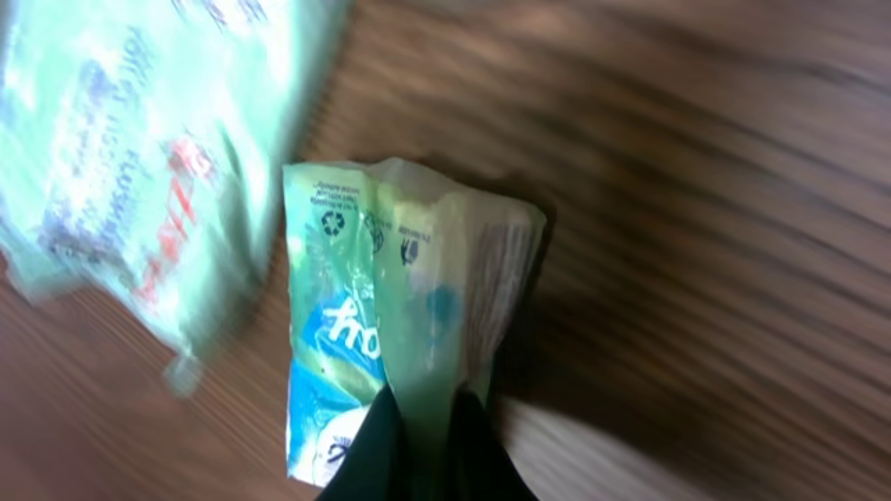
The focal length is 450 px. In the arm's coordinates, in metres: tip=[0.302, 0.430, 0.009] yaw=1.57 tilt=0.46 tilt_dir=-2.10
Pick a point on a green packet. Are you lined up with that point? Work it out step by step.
Green packet: at (412, 245)
Where the gripper would land: (440, 414)
Error right in the image: about 0.000 m
Error up in the image: about 0.038 m
Image right, in the arm's axes = (cos(yaw), sin(yaw)) = (cos(1.57), sin(1.57)) = (0.001, 1.000)
Image up, in the arm's axes = (-sin(yaw), cos(yaw)) = (-1.000, 0.001)
Move = error right * image right + error up * image up = 0.000 * (0.001, 1.000) + 0.038 * (-1.000, 0.001) = (-0.038, 0.000) m
Goal = tip + move = (0.302, 0.430) + (-0.038, 0.000) = (0.264, 0.430) m
Distance to move = sqrt((-0.038)^2 + 0.000^2) = 0.038 m
Lined up (within 0.02 m)? 0.038 >= 0.02, so no
